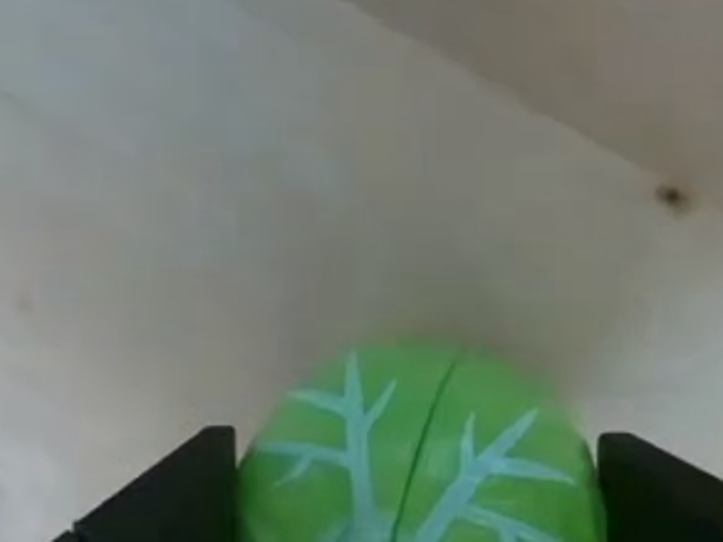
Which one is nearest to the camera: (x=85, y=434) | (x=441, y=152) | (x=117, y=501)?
(x=117, y=501)

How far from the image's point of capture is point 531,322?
0.120 metres

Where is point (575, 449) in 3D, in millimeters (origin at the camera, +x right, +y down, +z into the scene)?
(27, 22, 98)

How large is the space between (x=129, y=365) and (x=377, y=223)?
0.169 ft

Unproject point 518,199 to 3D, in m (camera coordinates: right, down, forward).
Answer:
(0.022, -0.010, 0.114)

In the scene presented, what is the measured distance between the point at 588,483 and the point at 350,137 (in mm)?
57

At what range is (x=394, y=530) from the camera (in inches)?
3.51

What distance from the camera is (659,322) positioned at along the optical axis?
0.116m

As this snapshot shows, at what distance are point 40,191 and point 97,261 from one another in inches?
0.54

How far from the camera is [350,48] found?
0.365ft

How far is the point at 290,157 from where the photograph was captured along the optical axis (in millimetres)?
118

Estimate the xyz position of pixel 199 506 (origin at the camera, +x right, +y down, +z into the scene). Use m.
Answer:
(-0.017, 0.025, 0.083)

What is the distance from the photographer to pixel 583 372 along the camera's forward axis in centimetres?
12.2

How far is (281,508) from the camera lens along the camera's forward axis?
9.2 centimetres

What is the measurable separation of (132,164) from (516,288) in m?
0.061

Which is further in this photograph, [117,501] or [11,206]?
[11,206]

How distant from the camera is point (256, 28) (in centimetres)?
11.3

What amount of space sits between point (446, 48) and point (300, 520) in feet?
0.209

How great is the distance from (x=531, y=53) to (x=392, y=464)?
0.056 meters

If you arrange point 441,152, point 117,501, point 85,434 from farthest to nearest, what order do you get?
point 85,434 > point 441,152 > point 117,501

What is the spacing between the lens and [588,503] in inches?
3.75

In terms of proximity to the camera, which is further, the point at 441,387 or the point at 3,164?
the point at 3,164
